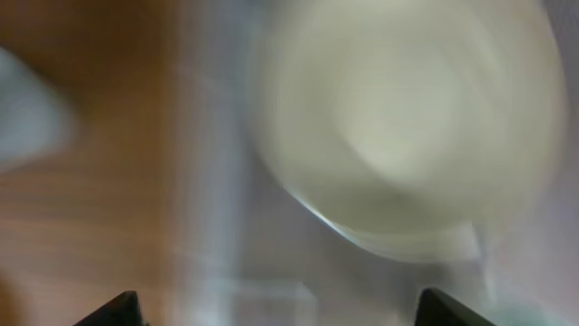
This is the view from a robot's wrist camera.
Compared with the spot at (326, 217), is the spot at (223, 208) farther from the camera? yes
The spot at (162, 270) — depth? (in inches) The depth is 12.0 inches.
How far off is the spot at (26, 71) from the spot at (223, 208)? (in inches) I get 7.1 inches.
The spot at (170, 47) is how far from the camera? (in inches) About 11.7 inches.
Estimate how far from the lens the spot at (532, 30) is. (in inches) Roughly 10.2 inches.
